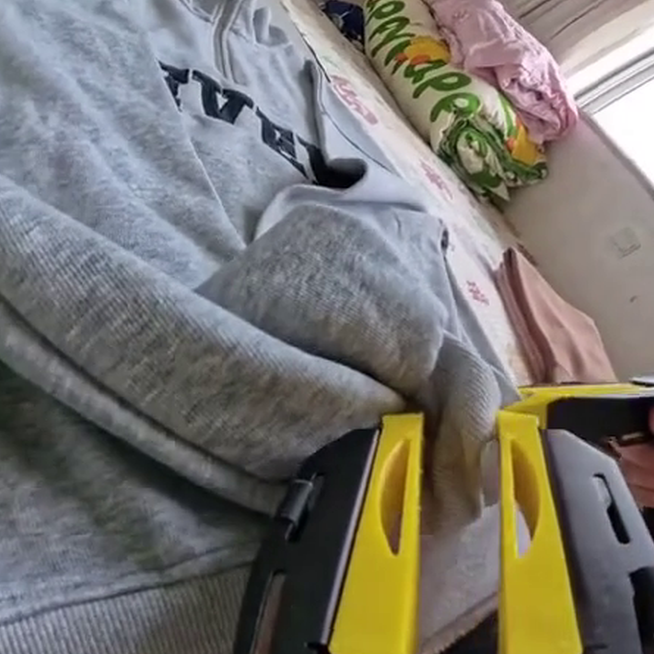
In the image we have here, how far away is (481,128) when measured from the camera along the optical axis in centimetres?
154.9

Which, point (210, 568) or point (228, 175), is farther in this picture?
point (228, 175)

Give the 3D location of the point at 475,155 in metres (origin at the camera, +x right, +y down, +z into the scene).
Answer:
(0.584, -0.763, 1.653)

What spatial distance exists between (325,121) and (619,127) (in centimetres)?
232.5

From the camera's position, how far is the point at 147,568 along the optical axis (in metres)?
0.131

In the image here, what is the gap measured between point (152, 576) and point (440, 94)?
68.63 inches

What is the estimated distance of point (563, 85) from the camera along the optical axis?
60.49 inches

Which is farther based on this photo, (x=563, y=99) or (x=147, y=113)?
(x=563, y=99)

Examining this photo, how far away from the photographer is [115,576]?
0.407ft

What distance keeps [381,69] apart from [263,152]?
175.0 cm

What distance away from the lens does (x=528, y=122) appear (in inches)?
65.83

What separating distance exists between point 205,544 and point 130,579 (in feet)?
0.105

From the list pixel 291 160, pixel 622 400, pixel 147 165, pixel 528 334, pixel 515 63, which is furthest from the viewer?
pixel 515 63

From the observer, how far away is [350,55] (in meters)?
1.595

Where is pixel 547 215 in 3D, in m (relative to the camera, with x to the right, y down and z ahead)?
(1.039, -0.598, 1.830)

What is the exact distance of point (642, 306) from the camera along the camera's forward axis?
1408 millimetres

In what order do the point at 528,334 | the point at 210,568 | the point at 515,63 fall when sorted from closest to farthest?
1. the point at 210,568
2. the point at 528,334
3. the point at 515,63

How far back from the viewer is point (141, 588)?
0.125m

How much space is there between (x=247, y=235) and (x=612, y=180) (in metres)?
1.973

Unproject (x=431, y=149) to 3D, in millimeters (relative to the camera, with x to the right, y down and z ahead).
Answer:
(381, -742, 1616)

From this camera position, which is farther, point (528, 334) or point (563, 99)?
point (563, 99)

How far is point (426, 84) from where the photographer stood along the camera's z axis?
152.7 centimetres

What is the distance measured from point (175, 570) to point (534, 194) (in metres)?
2.202
